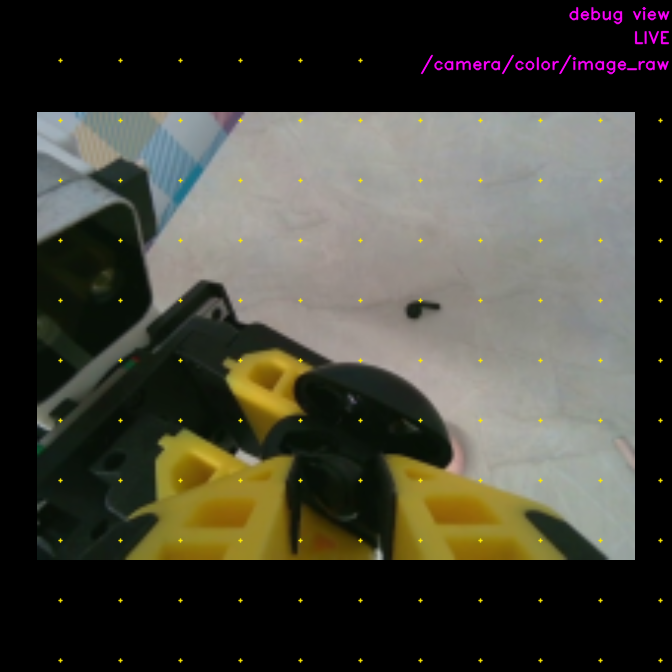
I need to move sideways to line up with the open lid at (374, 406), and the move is 1.0 centimeters right.
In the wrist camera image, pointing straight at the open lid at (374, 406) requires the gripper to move up.
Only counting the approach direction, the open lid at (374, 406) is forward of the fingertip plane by 1.5 centimeters.
